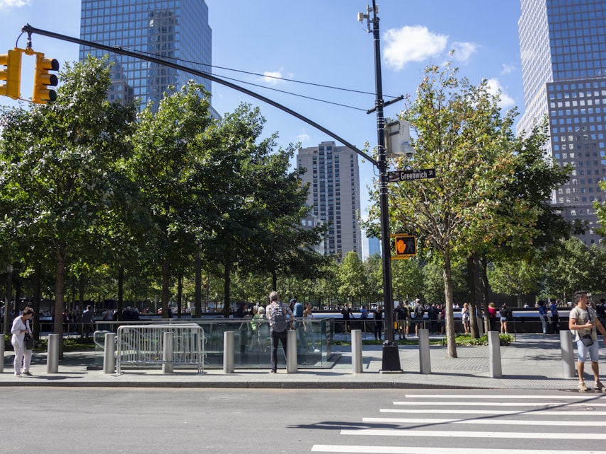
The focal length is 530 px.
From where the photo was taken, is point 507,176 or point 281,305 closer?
point 281,305

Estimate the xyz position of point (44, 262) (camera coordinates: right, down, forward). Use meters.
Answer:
(-9.83, 1.33, 20.11)

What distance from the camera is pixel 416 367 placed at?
1404 centimetres

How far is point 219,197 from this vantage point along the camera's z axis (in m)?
21.8

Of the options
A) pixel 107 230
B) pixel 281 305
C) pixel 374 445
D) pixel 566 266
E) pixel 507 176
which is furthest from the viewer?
pixel 566 266

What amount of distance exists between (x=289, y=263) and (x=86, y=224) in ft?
54.0

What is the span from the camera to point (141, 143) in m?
21.5

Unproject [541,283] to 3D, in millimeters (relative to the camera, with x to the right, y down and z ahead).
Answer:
(33479, 7987, 74797)

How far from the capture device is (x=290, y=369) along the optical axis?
13346 mm

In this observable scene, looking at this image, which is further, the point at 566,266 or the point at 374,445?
the point at 566,266

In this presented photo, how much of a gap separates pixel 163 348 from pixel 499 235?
401 inches

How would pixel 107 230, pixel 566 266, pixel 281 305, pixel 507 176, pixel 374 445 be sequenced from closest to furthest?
pixel 374 445 < pixel 281 305 < pixel 507 176 < pixel 107 230 < pixel 566 266

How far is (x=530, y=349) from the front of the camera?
61.3ft

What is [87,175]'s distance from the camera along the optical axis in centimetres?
1652

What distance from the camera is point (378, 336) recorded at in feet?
81.7

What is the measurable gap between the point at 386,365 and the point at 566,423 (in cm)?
555

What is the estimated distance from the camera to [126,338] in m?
13.9

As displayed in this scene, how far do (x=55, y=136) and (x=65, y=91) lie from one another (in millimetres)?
1565

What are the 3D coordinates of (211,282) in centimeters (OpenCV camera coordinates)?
(-1061, 643, 6144)

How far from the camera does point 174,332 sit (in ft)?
44.7

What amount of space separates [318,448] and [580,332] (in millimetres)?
6855

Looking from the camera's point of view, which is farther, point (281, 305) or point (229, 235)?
point (229, 235)

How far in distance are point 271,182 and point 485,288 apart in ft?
41.9
